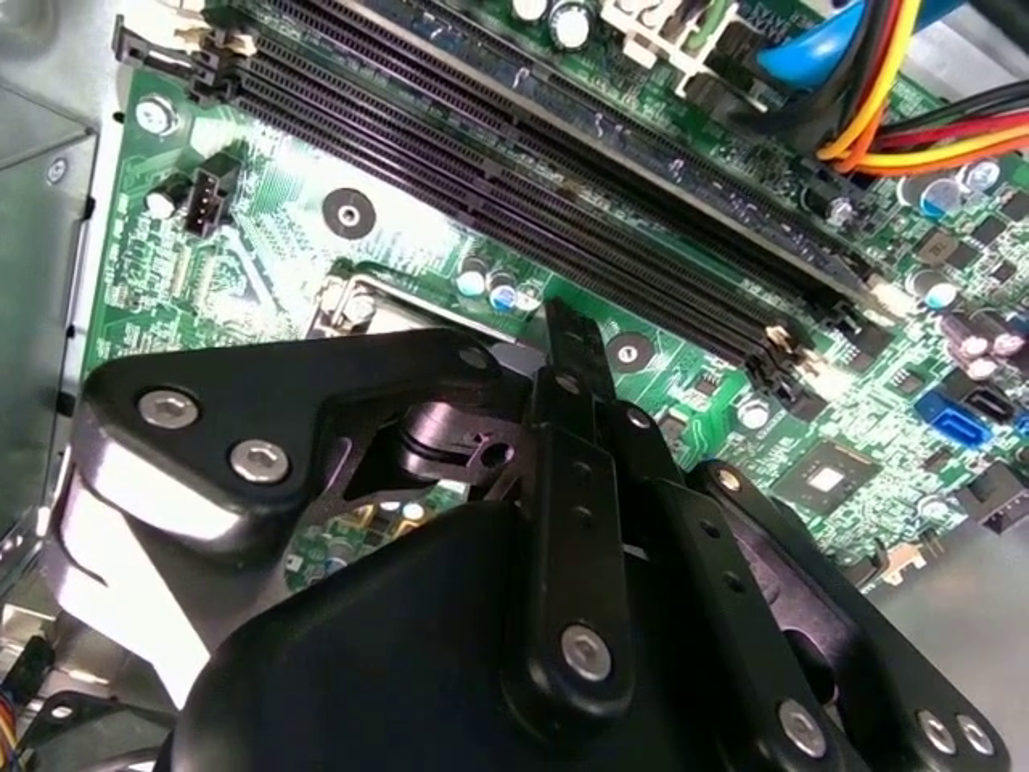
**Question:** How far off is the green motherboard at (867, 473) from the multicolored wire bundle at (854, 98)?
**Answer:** 12.4cm

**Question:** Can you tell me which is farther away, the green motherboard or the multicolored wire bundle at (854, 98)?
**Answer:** The green motherboard

